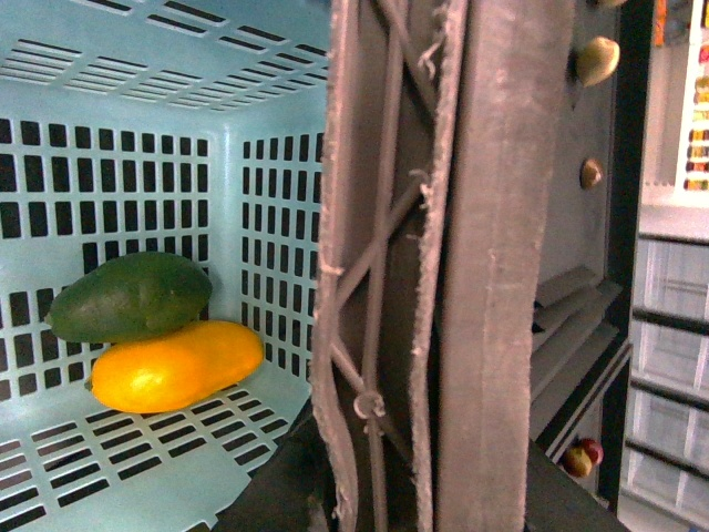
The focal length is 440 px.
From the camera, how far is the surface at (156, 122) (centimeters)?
29.3 cm.

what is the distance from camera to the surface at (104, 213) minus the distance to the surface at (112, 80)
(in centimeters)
4.1 cm.

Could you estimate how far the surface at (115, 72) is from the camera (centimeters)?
22.9 cm.

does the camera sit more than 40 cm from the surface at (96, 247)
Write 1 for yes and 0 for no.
0

